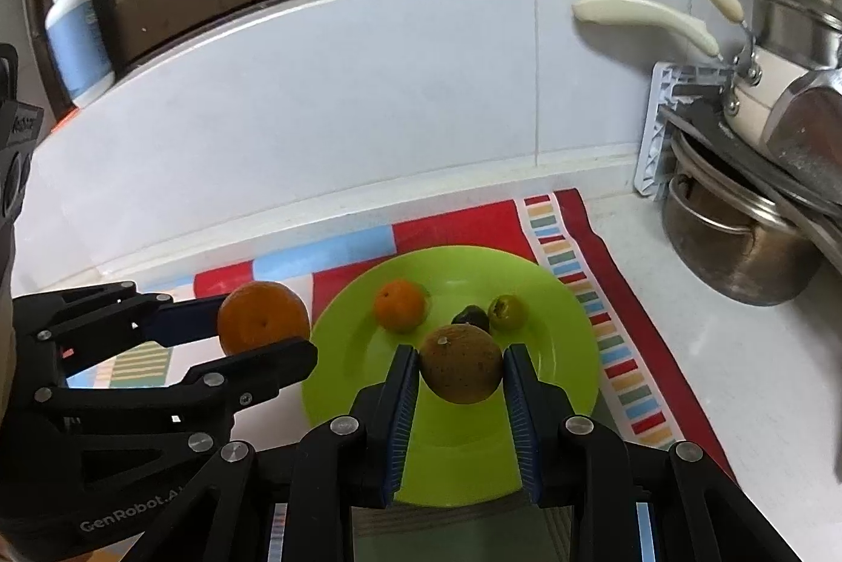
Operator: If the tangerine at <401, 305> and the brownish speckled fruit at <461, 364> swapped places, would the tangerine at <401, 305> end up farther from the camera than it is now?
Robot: No
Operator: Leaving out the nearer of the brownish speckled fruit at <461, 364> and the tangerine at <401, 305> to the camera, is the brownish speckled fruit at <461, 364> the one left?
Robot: No
